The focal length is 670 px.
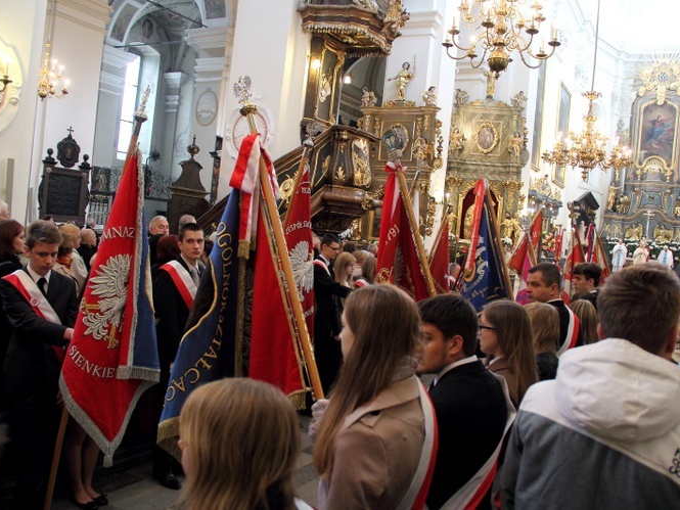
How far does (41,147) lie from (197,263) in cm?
1098

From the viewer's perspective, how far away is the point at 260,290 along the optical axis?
3647 millimetres

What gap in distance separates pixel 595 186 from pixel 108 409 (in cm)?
3522

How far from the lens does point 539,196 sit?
26.9 m

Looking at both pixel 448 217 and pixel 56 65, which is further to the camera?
pixel 56 65

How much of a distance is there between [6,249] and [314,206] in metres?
7.03

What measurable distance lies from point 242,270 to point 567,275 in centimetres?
796

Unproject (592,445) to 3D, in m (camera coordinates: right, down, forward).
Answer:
(0.69, 0.52, 1.81)

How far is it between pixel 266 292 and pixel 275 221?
40cm

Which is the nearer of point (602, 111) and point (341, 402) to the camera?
point (341, 402)

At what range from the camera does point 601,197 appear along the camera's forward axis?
35.7 meters

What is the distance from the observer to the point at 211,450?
57.6 inches

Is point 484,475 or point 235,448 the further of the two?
point 484,475

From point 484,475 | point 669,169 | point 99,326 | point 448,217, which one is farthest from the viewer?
point 669,169

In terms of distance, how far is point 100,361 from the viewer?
373 centimetres

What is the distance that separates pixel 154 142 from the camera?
2425 cm

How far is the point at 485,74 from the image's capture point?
22.3 metres

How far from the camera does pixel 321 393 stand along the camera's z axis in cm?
321

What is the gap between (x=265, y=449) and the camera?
1471mm

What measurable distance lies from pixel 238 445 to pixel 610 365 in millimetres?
1016

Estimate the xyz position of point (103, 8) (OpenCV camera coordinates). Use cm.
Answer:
(-547, -571, 1554)

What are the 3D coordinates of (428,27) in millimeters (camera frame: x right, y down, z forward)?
(2221, -5690, 16604)

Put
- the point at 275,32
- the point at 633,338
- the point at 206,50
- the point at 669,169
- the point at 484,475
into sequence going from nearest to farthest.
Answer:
the point at 633,338, the point at 484,475, the point at 275,32, the point at 206,50, the point at 669,169
